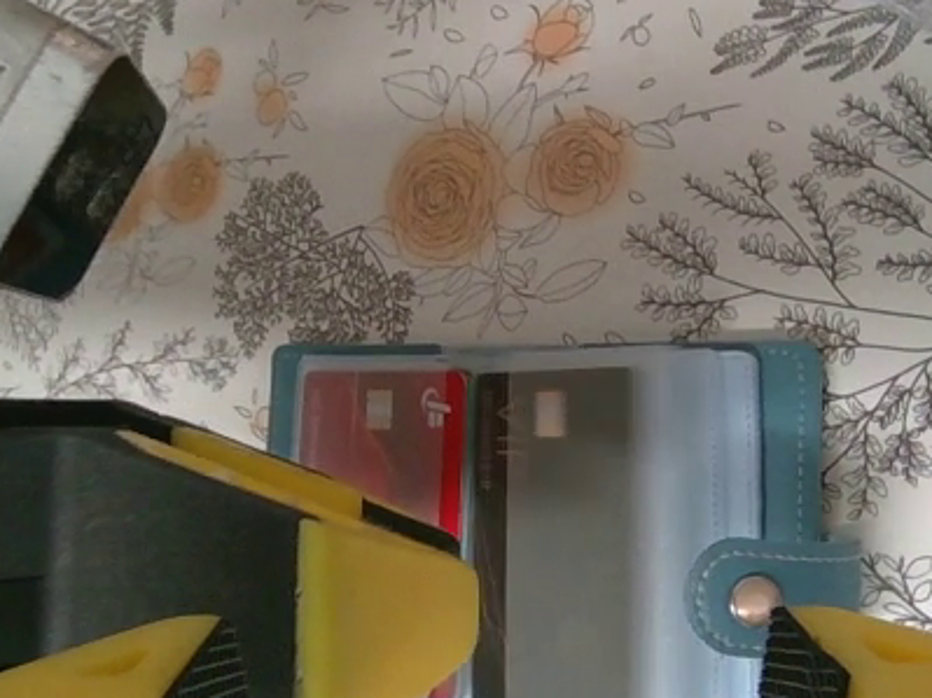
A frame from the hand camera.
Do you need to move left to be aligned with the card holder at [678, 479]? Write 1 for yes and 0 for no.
0
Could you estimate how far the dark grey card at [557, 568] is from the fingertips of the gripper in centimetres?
13.1
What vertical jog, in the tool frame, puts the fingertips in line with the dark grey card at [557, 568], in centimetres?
7.9 down
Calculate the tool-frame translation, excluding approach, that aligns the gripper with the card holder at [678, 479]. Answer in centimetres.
4.2 right, then 5.2 down
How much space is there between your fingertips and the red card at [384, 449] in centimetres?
15.9
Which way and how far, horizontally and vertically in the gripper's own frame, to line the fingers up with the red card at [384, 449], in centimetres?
3.0 left, then 6.9 down
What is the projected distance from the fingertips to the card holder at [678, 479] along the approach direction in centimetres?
10.2
